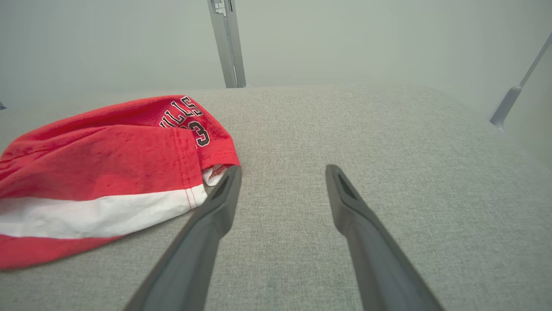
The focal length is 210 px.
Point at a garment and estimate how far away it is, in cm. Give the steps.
Location: (102, 172)
Edges: (86, 112), (125, 234)
Size in pixels = sqrt((125 - 86)**2 + (234 - 112)**2) = 128 px
Physical size ~ 10.8 cm
Depth = focal length * physical size / size in pixels = 210 * 10.8 / 128 = 17.7 cm
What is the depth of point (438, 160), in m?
0.242
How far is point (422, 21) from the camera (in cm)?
58.0
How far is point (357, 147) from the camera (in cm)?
25.8
